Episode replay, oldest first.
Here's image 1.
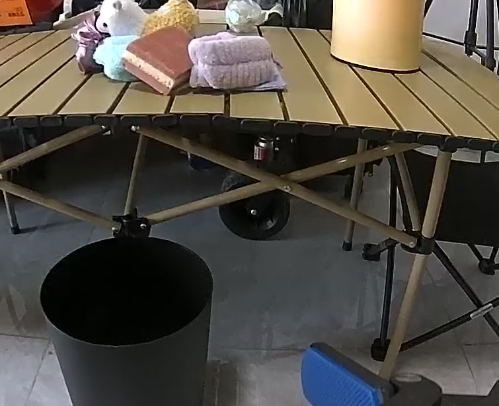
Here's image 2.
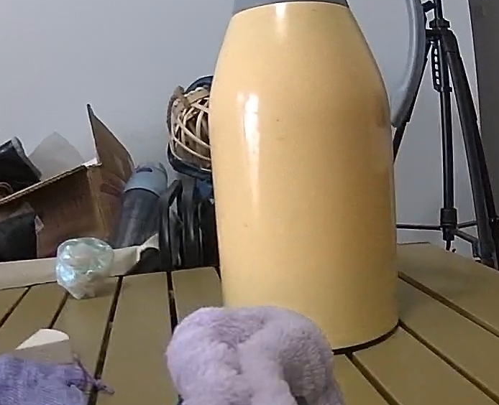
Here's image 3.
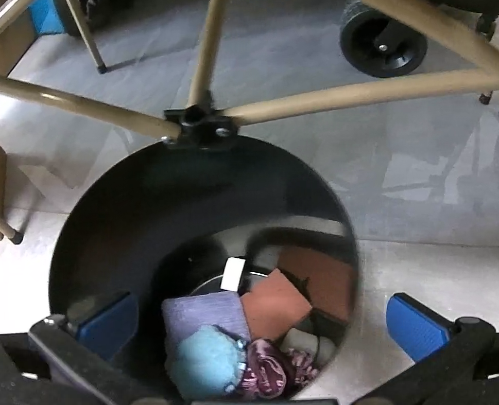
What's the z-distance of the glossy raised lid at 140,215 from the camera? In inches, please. 13.4 inches
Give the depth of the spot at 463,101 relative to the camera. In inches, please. 25.8 inches
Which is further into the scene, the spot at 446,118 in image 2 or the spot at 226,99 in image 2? the spot at 446,118 in image 2
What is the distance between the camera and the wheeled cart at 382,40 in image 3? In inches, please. 24.2 inches
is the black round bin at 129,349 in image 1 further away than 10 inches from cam yes
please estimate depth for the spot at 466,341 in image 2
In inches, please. 14.4 inches
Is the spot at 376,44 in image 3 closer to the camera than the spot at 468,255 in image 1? yes
